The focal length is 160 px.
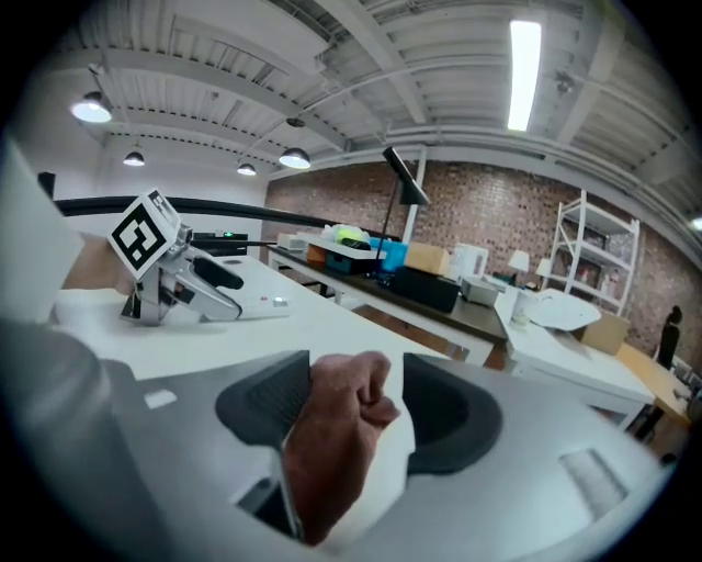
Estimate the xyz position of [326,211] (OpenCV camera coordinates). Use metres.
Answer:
(-0.638, -1.506, 3.808)

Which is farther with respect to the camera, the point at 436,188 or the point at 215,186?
the point at 215,186

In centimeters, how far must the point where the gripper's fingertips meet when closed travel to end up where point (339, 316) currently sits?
19.0

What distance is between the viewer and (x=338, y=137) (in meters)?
2.911

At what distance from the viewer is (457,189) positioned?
208.4 centimetres

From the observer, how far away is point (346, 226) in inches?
29.79

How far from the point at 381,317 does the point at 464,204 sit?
2.035 m

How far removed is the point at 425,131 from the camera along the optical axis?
1.878 m

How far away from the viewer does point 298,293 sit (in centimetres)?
35.8

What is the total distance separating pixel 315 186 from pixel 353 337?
14.979 feet

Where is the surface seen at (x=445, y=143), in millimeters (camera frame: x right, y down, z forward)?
(1491, -2096, 2031)

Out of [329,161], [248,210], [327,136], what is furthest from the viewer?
[329,161]

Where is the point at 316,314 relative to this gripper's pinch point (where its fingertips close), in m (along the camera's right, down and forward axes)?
(-0.058, 0.020, 0.182)

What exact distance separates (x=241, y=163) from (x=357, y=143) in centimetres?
401.3

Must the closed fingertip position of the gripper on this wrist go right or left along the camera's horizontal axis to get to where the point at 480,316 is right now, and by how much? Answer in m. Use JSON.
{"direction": "right", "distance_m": 0.402}

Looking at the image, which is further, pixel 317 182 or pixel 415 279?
pixel 317 182

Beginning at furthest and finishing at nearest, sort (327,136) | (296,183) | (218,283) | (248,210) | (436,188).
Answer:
(296,183) → (327,136) → (436,188) → (248,210) → (218,283)

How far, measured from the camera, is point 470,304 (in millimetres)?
522

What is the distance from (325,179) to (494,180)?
352.2 cm

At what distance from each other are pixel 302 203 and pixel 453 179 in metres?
3.799

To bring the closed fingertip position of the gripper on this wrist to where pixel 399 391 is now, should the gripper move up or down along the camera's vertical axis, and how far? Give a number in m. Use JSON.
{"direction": "down", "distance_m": 0.077}

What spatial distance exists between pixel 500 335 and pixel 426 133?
287.9cm

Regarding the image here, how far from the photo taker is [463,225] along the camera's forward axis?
210.6 cm

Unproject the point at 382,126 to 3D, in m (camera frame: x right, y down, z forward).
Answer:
(0.474, -2.376, 2.128)

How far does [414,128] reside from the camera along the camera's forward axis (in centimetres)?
185.0

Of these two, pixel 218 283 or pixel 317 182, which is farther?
pixel 317 182

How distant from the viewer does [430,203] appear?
236.6 centimetres
